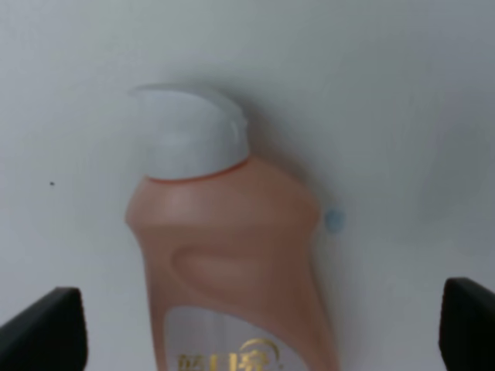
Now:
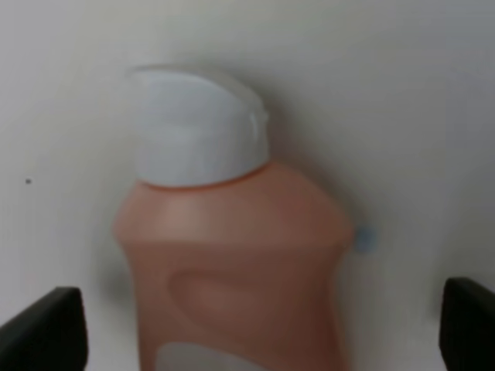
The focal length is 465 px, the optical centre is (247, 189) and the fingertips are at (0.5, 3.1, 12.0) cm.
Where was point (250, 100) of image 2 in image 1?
[232, 110]
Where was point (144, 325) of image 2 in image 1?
[154, 293]
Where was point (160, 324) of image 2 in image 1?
[167, 292]
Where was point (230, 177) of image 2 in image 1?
[218, 170]
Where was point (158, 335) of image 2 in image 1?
[167, 301]
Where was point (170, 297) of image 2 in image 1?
[174, 269]
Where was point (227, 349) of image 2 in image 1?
[222, 311]
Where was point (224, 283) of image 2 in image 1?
[217, 255]
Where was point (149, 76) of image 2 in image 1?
[148, 91]
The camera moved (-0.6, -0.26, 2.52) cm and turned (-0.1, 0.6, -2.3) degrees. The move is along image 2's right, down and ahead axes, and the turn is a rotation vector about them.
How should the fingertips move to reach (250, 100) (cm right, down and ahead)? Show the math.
In image 1: (232, 110)
Lens distortion: small
With the camera's turn undone = (232, 110) rotated by (0.1, -0.6, 2.3) degrees = (230, 109)
Parallax in x = 230 - 250 = -20 px
Pixels from centre = 230 - 247 = -17 px
Depth = (focal length × move right - pixels from centre × move ahead) / parallax = (465 × (-0.6) - (-17) × 2.52) / (-20) = (-279 - (-42.84)) / (-20) = -236.16 / (-20) = 11.8 cm
Right of the camera = (x - centre x) × depth / focal length = (250 - 247) × 11.8 / 465 = 0.1 cm
Down from the camera = (y - centre y) × depth / focal length = (100 - 189) × 11.8 / 465 = -2.3 cm
From the fingertips = (right, down, depth) - fingertips = (0.1, -2.3, 11.8) - (0.5, 3.1, 12.0) = (-0.4, -5.4, -0.2) cm
Would the fingertips close on that exact spot? no
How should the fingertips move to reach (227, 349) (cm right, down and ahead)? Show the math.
In image 1: (222, 311)
Lens distortion: small
With the camera's turn undone = (222, 311) rotated by (0.1, -0.6, 2.3) degrees = (212, 309)
Parallax in y = 309 - 349 = -40 px
Pixels from centre = 309 - 189 = 120 px
Depth = (focal length × move down - pixels from centre × move ahead) / parallax = (465 × (-0.26) - 120 × 2.52) / (-40) = (-120.9 - 302.4) / (-40) = -423.3 / (-40) = 10.6 cm
Right of the camera = (x - centre x) × depth / focal length = (227 - 247) × 10.6 / 465 = -0.5 cm
Down from the camera = (y - centre y) × depth / focal length = (349 - 189) × 10.6 / 465 = 3.6 cm
From the fingertips = (right, down, depth) - fingertips = (-0.5, 3.6, 10.6) - (0.5, 3.1, 12.0) = (-1.0, 0.5, -1.4) cm
Would the fingertips close on that exact spot? yes
